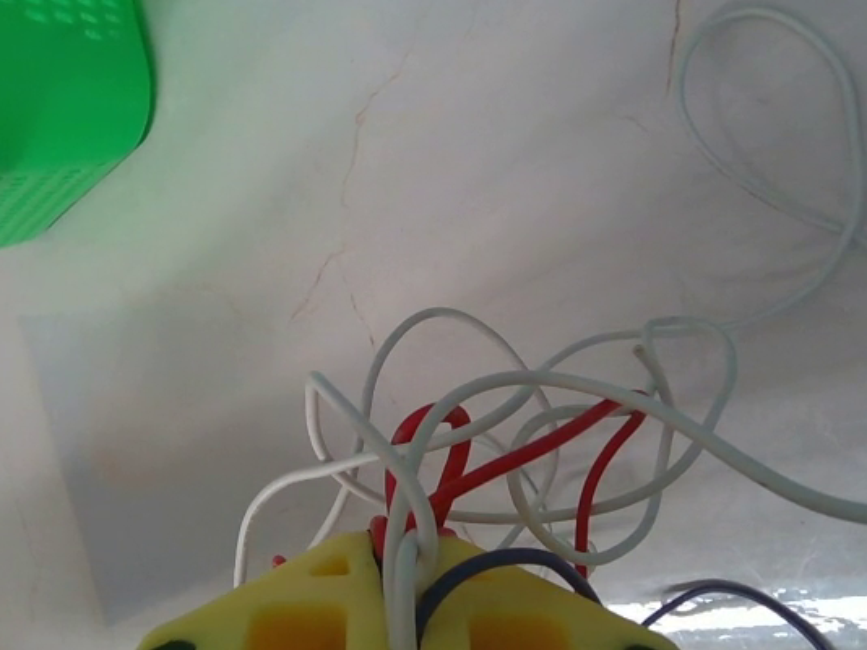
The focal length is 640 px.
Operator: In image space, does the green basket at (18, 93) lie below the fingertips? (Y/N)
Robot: N
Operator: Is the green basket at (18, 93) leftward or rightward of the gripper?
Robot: left
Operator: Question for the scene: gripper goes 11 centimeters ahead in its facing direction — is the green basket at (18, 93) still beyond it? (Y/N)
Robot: Y
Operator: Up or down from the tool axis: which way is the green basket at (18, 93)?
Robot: up
